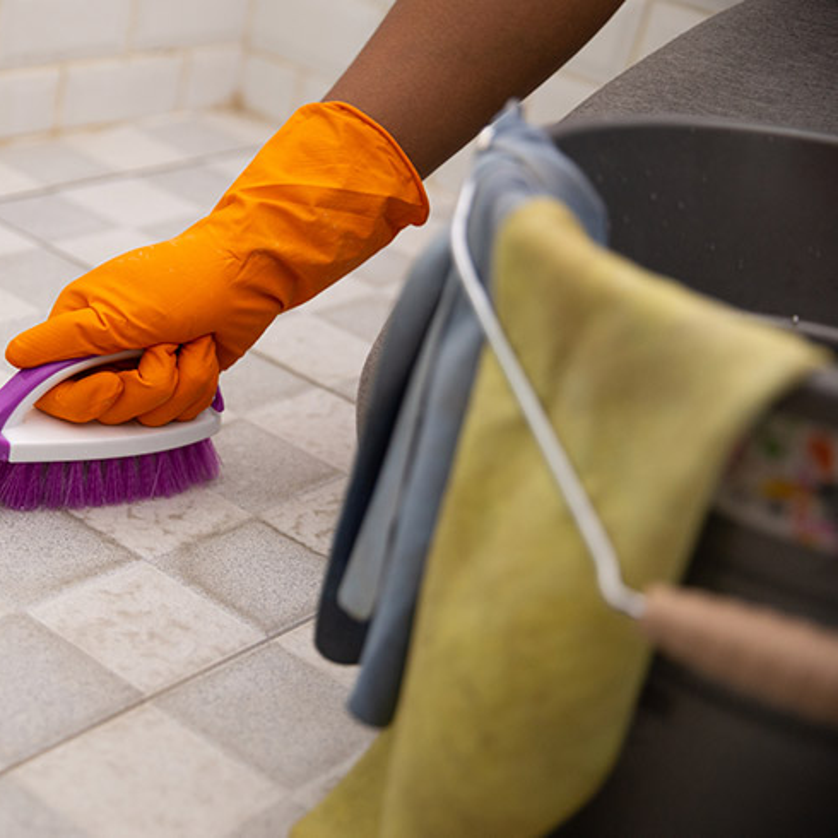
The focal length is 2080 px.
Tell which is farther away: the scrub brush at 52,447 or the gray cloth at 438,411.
The scrub brush is further away.
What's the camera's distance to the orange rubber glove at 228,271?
It's roughly 110.3 centimetres from the lens.
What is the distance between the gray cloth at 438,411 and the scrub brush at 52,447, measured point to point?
I get 34.2 centimetres.
